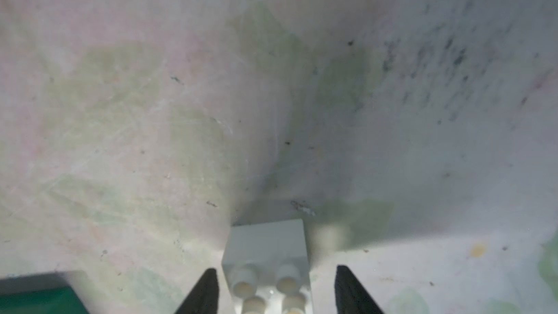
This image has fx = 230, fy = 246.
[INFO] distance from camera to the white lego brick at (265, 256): 9 centimeters
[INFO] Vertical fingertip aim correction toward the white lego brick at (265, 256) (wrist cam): up
